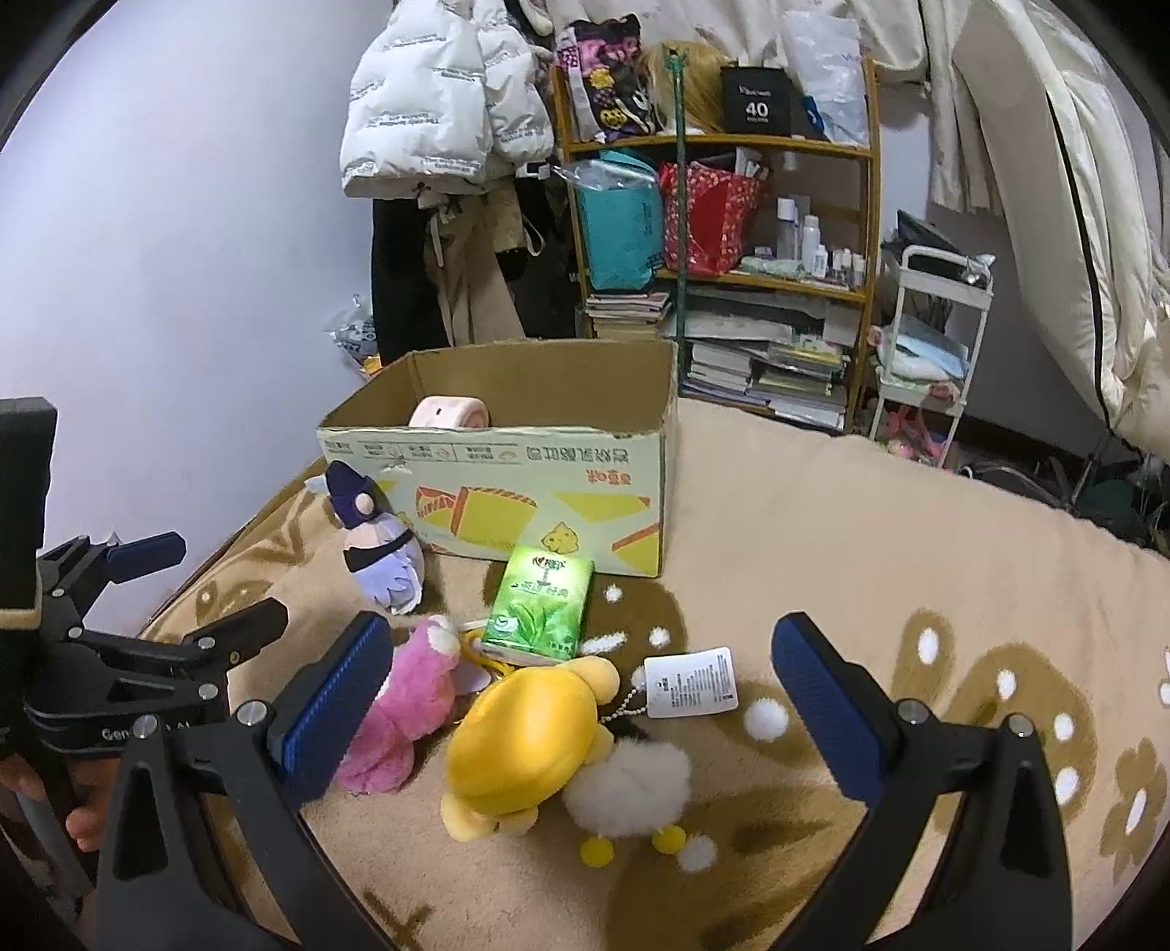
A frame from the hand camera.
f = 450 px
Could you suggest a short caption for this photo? Gripper reaching toward soft toys beside a cardboard box
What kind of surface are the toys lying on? A fuzzy tan blanket with brown and white patterns
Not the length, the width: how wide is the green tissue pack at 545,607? The physical width of the green tissue pack at 545,607 comes out to 5.3 cm.
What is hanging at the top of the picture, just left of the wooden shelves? It is a white puffer jacket with lines of dark lettering on it.
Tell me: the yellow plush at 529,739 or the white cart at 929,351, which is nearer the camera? Between the yellow plush at 529,739 and the white cart at 929,351, the one more in the foreground is the yellow plush.
